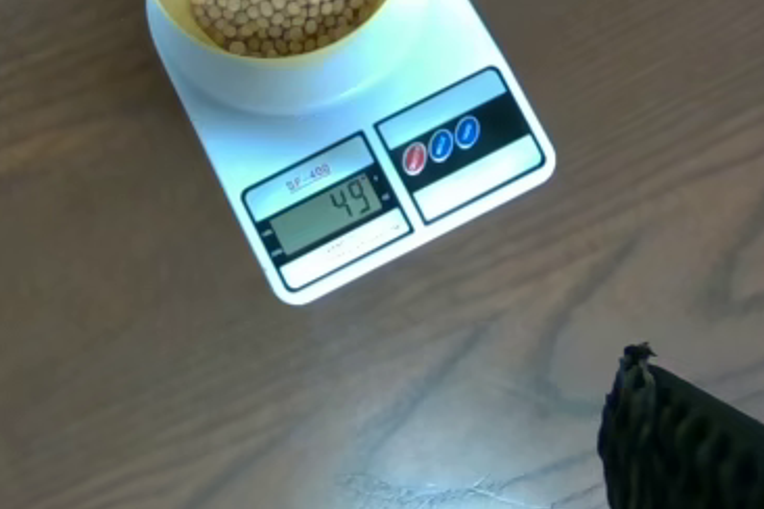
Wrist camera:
Operator: Do we move right or left to line up with the white scale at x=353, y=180?
Robot: Right.
Operator: Advance the TCP 0.4m along its approach direction: would it remain short of the white scale? Reply YES or NO.
Robot: NO.
